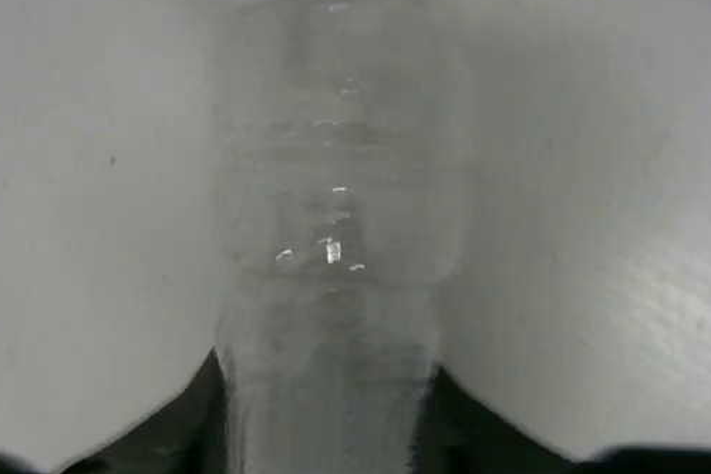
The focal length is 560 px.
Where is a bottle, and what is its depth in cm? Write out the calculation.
Location: (341, 185)
Opposite edges: (227, 263), (455, 262)
Apparent size = sqrt((455 - 227)^2 + (263 - 262)^2) = 228 px
Actual size ≈ 6.9 cm
Depth = focal length * actual size / apparent size = 560 * 6.9 / 228 = 16.9 cm
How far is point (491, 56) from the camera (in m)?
0.142
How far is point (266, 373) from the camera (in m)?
0.164
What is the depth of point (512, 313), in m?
0.146
